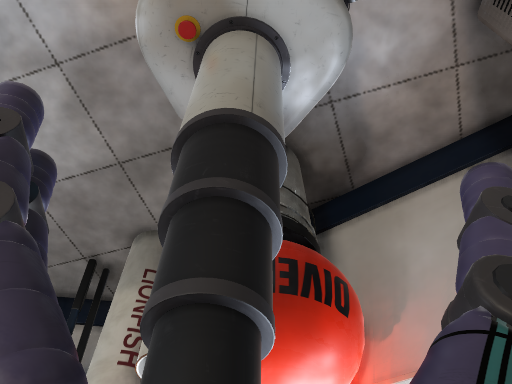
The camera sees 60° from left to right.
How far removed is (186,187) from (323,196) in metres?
0.967

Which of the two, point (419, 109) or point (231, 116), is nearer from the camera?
point (231, 116)

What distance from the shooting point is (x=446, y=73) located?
1.119m

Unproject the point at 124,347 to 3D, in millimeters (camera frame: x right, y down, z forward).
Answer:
(-335, 396, 1121)

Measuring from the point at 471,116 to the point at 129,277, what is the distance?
3.517 ft

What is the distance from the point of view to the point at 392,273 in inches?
41.90

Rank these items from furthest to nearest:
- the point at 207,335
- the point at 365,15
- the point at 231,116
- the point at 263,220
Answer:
the point at 365,15 → the point at 231,116 → the point at 263,220 → the point at 207,335

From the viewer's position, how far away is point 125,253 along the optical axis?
5.054 feet

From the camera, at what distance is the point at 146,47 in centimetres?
83.6

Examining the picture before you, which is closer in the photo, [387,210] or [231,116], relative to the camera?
[231,116]

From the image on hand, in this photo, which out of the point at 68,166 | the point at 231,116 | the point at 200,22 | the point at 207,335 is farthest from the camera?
the point at 68,166

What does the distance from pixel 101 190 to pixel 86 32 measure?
0.491 meters

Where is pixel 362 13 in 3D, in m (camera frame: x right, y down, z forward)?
(0.250, -0.419, 1.035)

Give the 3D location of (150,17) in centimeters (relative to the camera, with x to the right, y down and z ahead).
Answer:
(-19.2, -31.7, 80.1)

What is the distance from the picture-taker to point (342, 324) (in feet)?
2.458

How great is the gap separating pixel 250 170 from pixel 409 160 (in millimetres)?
930

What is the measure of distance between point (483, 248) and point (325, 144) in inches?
47.30

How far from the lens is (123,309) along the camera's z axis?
121.8 centimetres

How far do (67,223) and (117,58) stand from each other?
62.5cm

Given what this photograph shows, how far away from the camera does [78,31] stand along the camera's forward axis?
107.6 centimetres

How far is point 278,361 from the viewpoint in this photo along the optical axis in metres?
0.706

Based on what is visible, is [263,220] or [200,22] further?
[200,22]

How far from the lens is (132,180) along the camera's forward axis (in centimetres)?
134.7
